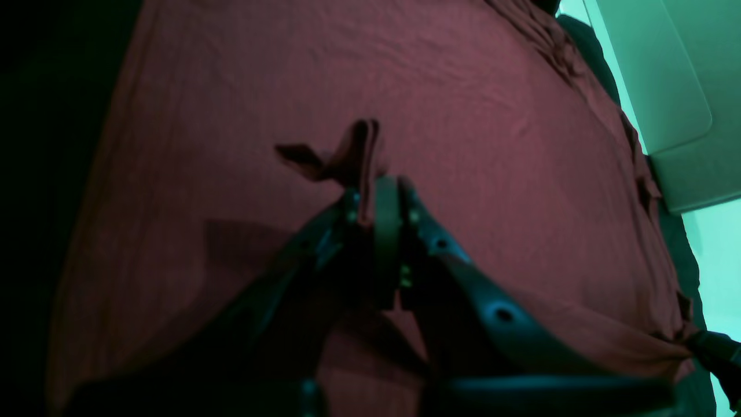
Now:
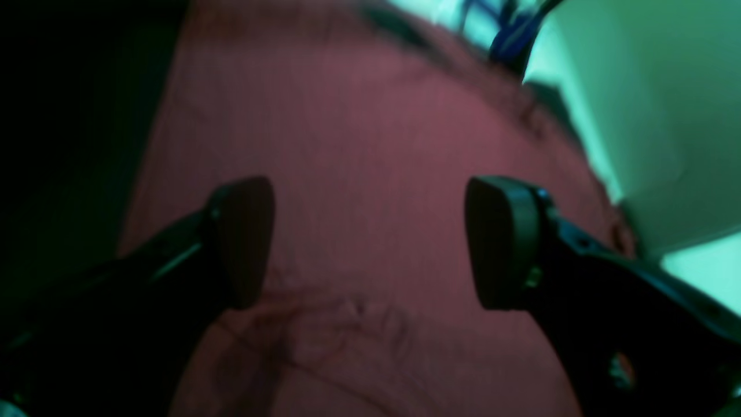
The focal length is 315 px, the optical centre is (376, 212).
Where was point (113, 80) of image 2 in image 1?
out of view
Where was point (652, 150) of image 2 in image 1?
[682, 102]
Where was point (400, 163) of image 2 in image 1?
[421, 87]
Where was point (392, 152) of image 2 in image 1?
[413, 74]
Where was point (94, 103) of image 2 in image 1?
out of view
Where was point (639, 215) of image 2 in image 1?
[662, 170]
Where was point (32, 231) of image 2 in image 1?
out of view
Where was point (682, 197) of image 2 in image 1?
[709, 151]
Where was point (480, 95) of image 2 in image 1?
[507, 25]
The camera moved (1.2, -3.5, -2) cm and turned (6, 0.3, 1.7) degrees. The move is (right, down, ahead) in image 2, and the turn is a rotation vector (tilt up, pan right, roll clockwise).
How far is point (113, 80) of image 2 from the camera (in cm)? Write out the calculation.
Same point in image 1: out of view, so can't triangulate
Depth by eye ≈ 21.7 cm
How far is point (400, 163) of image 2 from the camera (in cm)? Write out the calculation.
Same point in image 1: (421, 87)
Lens distortion: small
Corrected for the turn = (421, 87) rotated by (-6, -0.3, -1.7) degrees = (415, 123)
Parallax in y = 123 - 163 = -40 px
Pixels from centre = 123 - 212 = -89 px
Depth = (focal length * move down - pixels from centre * move ahead) / parallax = (315 * (-3.5) - (-89) * (-2)) / (-40) = (-1102.5 - 178) / (-40) = -1280.5 / (-40) = 32.0 cm
